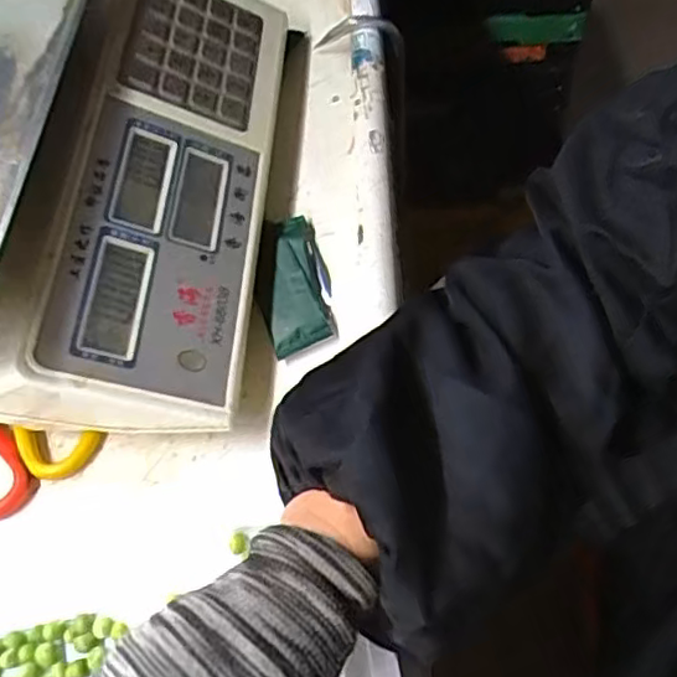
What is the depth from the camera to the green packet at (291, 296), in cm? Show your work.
Opposite edges: (270, 221), (311, 348)
Physical span across the line of sight ≈ 8.8 cm
Apparent span = √((311 − 270)² + (348 − 221)²) = 133 px
Focal length ≈ 730 px
Depth = focal length × physical span / apparent span = 730 × 8.8 / 133 = 48.3 cm
